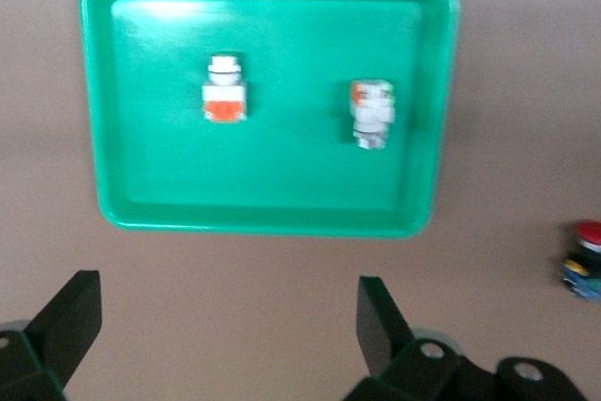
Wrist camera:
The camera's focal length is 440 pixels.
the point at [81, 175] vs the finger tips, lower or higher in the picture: Higher.
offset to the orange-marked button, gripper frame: Left: 0.8 inches, then up: 3.3 inches, then forward: 9.6 inches.
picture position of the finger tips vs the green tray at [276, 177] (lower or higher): Lower.
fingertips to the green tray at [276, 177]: 11.7 inches.
